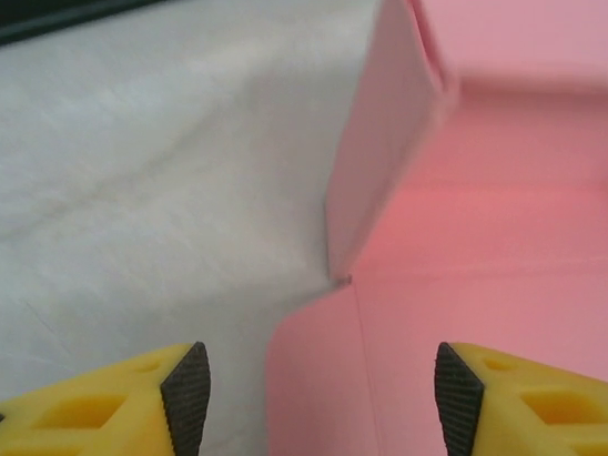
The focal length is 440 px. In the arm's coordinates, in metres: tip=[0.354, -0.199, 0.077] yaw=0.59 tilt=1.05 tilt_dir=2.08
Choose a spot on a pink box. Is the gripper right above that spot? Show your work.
Pink box: at (503, 195)
Spot straight below the gripper: (295, 409)
Error right in the picture: about 0.088 m
Error up in the picture: about 0.087 m
Picture right, in the arm's axes = (cos(yaw), sin(yaw)) = (cos(0.59), sin(0.59)) = (0.831, 0.556)
Picture up, in the arm's axes = (-sin(yaw), cos(yaw)) = (-0.556, 0.831)
Move = error right * picture right + error up * picture up = 0.088 * (0.831, 0.556) + 0.087 * (-0.556, 0.831) = (0.025, 0.121) m
New position = tip + move = (0.354, -0.199) + (0.025, 0.121) = (0.379, -0.078) m
Length of the move = sqrt(0.025^2 + 0.121^2) = 0.124 m
Lined up (within 0.02 m)? 0.124 >= 0.02, so no
